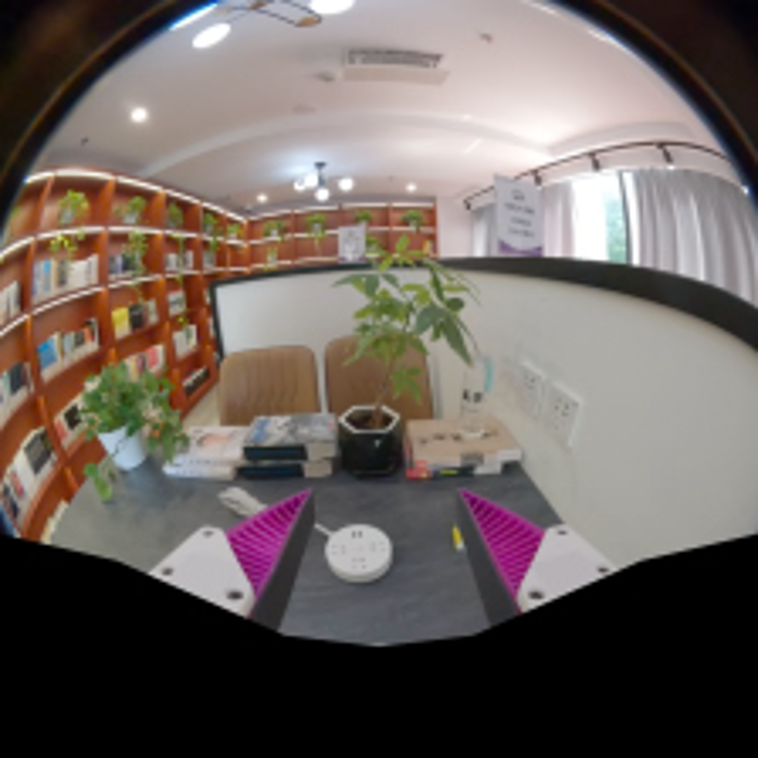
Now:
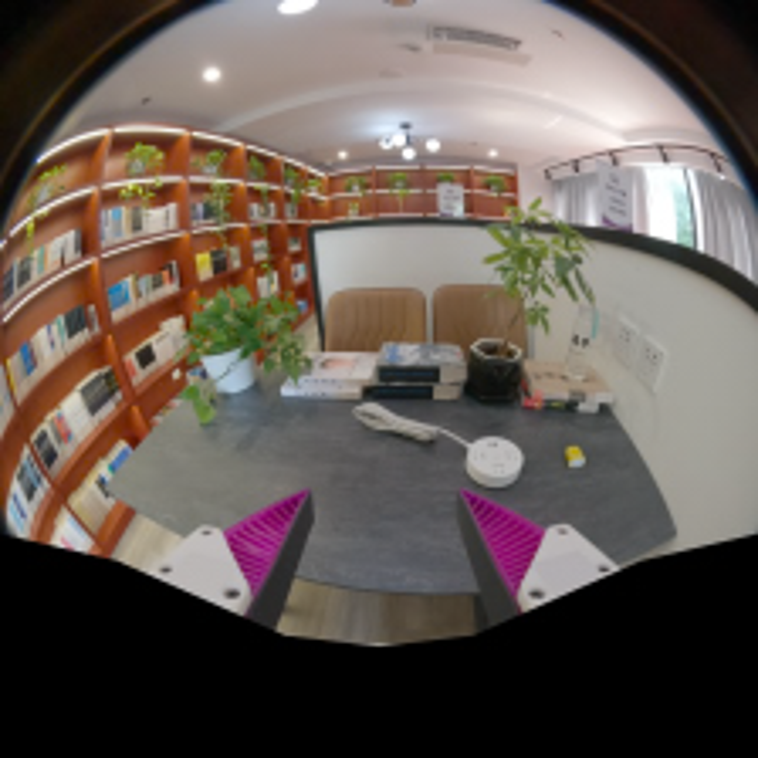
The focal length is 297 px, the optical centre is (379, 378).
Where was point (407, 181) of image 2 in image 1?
[324, 222]
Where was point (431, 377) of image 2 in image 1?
[298, 455]
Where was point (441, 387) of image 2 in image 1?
[311, 464]
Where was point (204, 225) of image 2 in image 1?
[122, 278]
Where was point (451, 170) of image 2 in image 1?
[369, 208]
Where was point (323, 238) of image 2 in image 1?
[224, 293]
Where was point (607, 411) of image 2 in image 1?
[516, 468]
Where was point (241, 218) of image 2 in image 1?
[158, 269]
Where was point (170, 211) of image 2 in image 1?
[92, 264]
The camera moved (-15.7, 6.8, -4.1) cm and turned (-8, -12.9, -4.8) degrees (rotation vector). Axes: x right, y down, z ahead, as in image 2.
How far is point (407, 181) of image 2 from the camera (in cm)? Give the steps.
In image 1: (324, 222)
Lens distortion: too large to triangulate
Estimated depth: about 399.7 cm
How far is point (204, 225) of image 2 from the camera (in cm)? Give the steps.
In image 1: (122, 278)
Lens distortion: too large to triangulate
Estimated depth: about 186.3 cm
